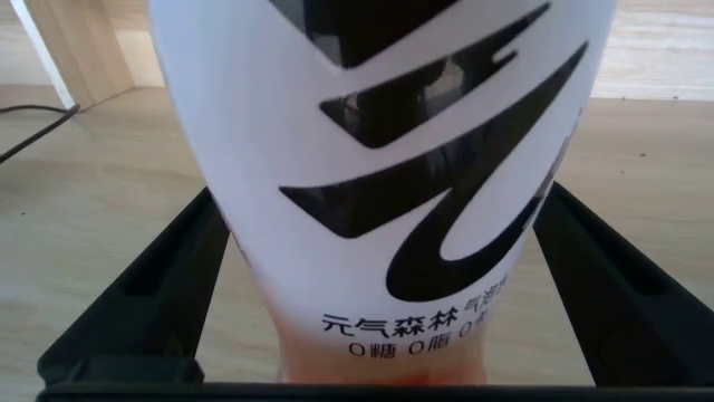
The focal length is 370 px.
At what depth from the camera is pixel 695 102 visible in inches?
14.24

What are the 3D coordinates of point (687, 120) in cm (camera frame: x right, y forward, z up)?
(30.0, 33.2, 7.3)

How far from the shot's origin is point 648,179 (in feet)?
0.87

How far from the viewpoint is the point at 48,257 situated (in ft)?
0.76

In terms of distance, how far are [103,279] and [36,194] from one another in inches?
6.35

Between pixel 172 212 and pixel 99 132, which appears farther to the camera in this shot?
pixel 99 132

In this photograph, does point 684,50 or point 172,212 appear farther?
point 684,50

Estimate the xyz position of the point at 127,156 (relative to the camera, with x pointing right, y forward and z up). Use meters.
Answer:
(-0.221, 0.353, 0.042)

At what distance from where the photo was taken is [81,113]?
47.1 centimetres

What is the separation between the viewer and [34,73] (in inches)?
21.47

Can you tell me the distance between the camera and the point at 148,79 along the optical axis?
0.52m

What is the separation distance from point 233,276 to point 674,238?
0.26 m

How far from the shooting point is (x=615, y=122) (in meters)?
0.34

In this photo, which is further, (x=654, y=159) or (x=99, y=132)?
(x=99, y=132)

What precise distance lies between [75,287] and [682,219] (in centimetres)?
36.3

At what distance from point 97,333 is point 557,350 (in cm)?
16.6

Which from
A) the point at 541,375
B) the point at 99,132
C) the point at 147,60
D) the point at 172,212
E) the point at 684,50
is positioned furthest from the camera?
the point at 147,60

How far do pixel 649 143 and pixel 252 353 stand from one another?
0.34m

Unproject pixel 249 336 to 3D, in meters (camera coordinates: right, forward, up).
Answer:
(-0.050, 0.171, -0.064)

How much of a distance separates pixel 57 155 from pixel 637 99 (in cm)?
59.6

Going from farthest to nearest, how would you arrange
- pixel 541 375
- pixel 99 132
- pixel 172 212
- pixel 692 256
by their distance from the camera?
1. pixel 99 132
2. pixel 172 212
3. pixel 692 256
4. pixel 541 375

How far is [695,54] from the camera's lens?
13.38 inches

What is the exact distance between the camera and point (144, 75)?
51.8 cm
